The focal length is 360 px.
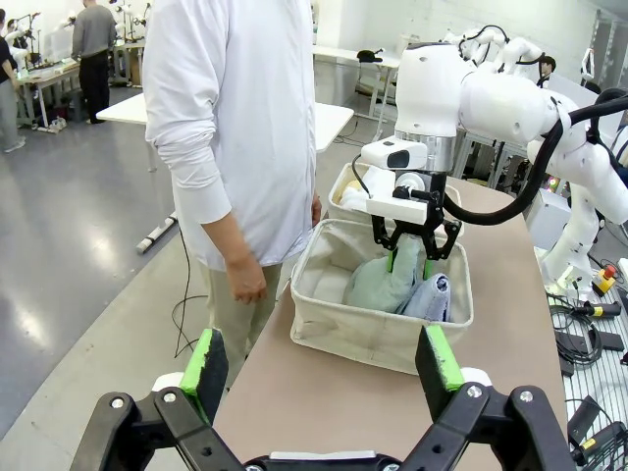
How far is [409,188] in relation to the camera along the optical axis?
428 millimetres

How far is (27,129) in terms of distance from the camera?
3.401m

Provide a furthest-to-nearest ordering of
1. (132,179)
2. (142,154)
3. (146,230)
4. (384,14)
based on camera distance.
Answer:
1. (384,14)
2. (142,154)
3. (132,179)
4. (146,230)

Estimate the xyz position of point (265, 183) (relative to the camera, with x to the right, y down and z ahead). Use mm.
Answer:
(-99, -116, 729)

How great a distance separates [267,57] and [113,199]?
7.280 feet

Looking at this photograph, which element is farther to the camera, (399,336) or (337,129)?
(337,129)

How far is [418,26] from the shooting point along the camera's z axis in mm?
3738

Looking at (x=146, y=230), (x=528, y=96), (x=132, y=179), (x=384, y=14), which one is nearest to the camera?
(x=528, y=96)

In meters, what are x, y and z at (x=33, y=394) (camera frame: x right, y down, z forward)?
(-1.260, 0.700, 1.133)

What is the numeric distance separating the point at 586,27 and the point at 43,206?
611.5 centimetres

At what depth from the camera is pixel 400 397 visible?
0.521 metres

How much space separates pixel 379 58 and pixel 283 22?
272.5 cm

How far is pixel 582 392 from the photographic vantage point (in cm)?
66.6

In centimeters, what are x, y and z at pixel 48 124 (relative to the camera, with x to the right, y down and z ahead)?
(-323.4, -141.4, 333.0)

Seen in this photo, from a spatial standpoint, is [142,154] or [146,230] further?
[142,154]

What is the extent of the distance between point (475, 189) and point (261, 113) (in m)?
0.795

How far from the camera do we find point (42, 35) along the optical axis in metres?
3.052

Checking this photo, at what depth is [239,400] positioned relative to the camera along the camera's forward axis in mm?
495

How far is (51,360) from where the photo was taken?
1295 mm

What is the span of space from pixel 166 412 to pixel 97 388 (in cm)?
156.4

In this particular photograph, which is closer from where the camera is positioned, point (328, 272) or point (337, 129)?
point (328, 272)

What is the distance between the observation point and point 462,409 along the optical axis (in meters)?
0.088

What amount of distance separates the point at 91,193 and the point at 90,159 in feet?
2.158
